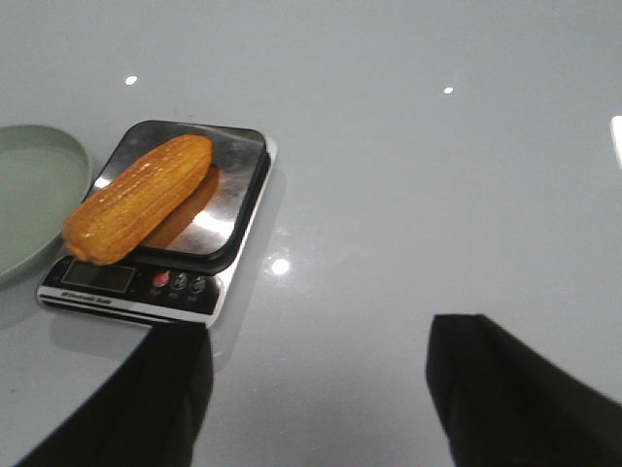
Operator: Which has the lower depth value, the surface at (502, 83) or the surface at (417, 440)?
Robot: The surface at (417, 440).
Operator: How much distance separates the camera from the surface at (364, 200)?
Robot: Around 0.424 meters.
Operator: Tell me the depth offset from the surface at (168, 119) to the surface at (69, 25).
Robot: Around 0.146 meters.
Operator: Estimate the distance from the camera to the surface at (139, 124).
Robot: Around 0.452 meters.
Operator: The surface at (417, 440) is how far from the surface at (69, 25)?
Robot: Around 0.671 meters.
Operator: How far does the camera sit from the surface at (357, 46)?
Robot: Around 0.568 meters.
